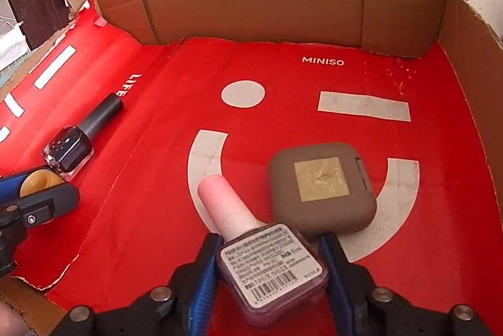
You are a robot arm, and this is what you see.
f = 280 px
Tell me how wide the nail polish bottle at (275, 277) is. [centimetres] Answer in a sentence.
For the nail polish bottle at (275, 277), the width is 3.1 cm.
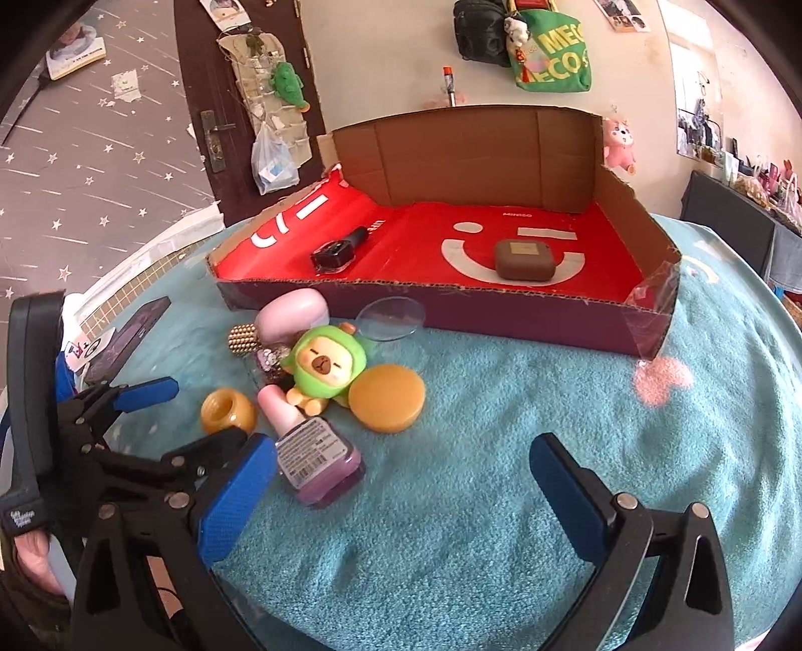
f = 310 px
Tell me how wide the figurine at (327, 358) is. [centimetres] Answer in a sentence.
For the figurine at (327, 358), the width is 3.9 cm.
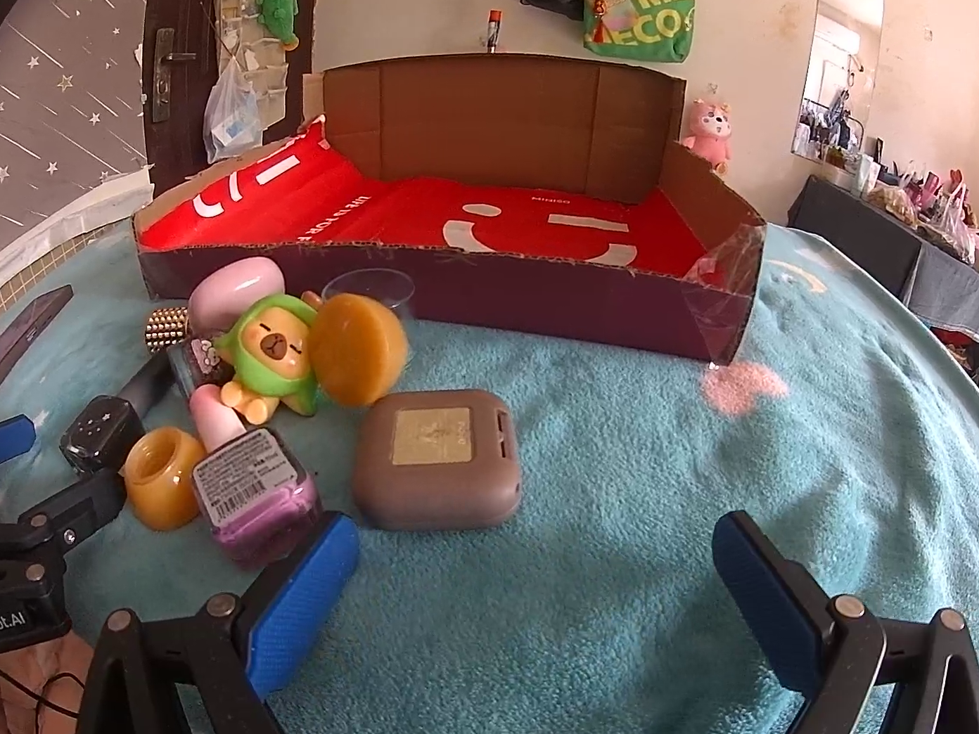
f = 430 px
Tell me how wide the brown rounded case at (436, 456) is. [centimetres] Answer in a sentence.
For the brown rounded case at (436, 456), the width is 4.6 cm.
